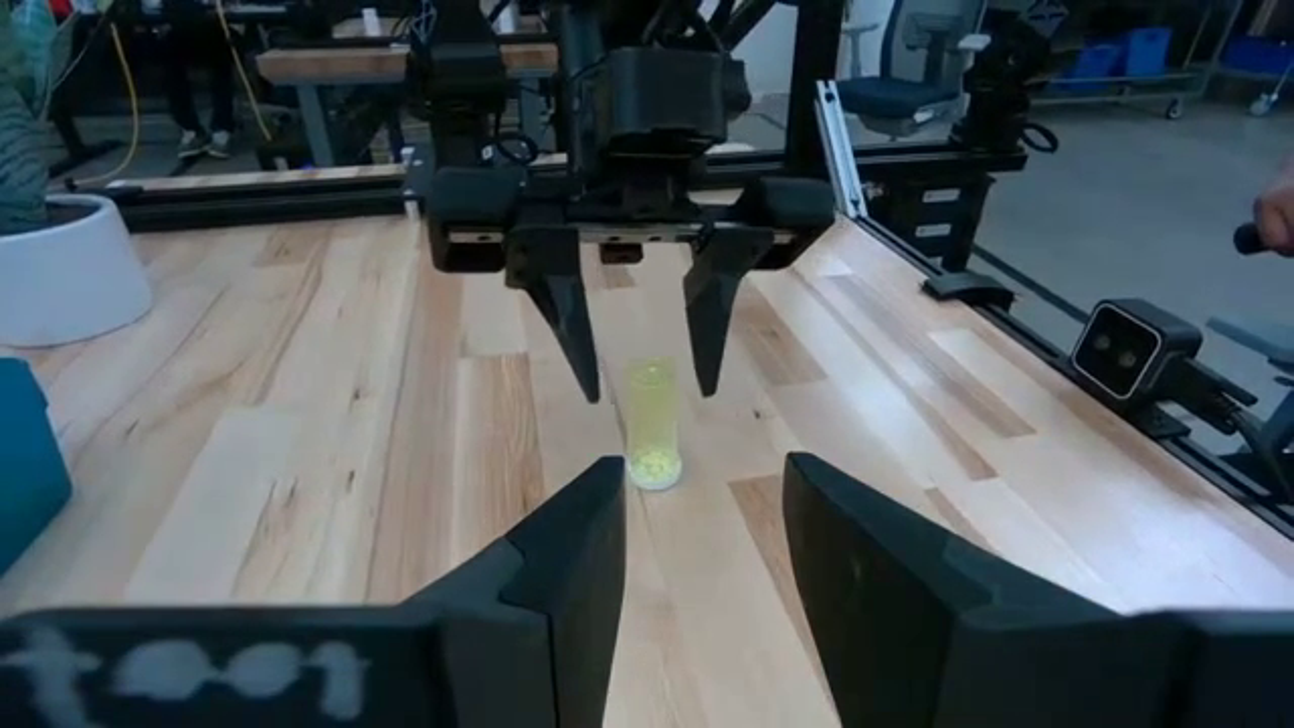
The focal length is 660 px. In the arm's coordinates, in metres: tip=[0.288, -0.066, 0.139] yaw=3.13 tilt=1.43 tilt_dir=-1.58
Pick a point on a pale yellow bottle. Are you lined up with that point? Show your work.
Pale yellow bottle: at (654, 383)
Where the gripper would land, going straight down: below the picture
Offset right in the picture ≈ -0.010 m
Offset up in the picture ≈ 0.165 m
Picture right, in the arm's axes = (cos(yaw), sin(yaw)) = (cos(3.13), sin(3.13)) = (-1.000, 0.012)
Picture up, in the arm's axes = (-sin(yaw), cos(yaw)) = (-0.012, -1.000)
Move = offset right × picture right + offset up × picture up = -0.010 × (-1.000, 0.012) + 0.165 × (-0.012, -1.000) = (0.008, -0.165) m
New position = tip + move = (0.288, -0.066) + (0.008, -0.165) = (0.296, -0.231) m
Length of the move = √(0.008² + (-0.165)²) = 0.165 m
Lined up (within 0.02 m)? 0.165 ≥ 0.02, so no
